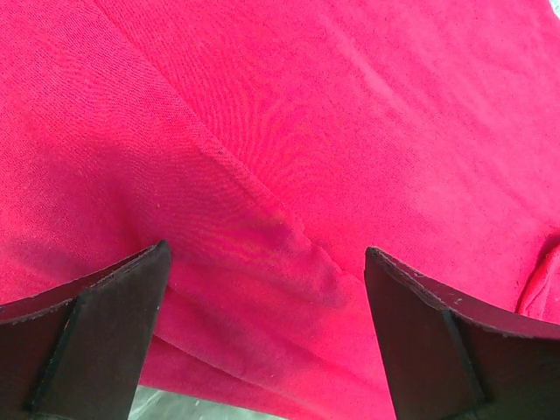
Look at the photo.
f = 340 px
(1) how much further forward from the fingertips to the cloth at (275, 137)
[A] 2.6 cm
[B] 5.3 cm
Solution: B
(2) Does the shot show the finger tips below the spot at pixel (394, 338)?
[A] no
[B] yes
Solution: A
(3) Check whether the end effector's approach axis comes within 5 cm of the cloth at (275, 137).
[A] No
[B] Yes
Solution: B
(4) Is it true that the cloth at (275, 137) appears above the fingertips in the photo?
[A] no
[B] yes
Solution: B
